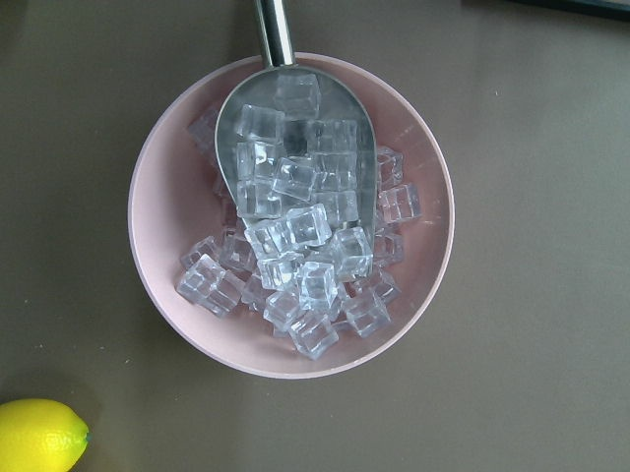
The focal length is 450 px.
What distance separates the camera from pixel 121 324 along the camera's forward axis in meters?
0.379

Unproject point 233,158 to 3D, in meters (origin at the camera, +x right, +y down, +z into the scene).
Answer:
(-0.052, -0.048, 0.287)

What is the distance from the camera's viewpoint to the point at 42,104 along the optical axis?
1.212 feet

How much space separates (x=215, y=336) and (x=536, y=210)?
27.1 cm

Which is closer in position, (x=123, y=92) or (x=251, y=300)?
(x=251, y=300)

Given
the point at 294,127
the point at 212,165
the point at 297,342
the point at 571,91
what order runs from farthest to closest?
the point at 571,91
the point at 212,165
the point at 297,342
the point at 294,127

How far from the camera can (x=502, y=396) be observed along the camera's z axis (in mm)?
381

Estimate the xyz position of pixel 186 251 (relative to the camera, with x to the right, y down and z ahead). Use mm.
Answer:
(-95, 12, 333)

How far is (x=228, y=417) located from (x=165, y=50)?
30.7cm

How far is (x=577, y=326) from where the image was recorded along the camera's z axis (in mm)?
377

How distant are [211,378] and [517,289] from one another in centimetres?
26.5

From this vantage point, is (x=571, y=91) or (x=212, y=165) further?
(x=571, y=91)

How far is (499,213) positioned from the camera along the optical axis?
372mm

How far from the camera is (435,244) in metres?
0.291

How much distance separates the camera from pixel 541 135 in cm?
36.8

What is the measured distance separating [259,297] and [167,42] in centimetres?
22.0

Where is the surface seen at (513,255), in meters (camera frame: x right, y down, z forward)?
(0.162, 0.017, 0.374)

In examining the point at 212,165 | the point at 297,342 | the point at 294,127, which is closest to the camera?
the point at 294,127

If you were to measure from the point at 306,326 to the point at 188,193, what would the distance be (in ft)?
0.427

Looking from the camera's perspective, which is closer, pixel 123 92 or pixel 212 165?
pixel 212 165

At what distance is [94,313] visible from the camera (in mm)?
379

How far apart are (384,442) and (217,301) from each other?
193mm

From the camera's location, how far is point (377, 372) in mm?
381
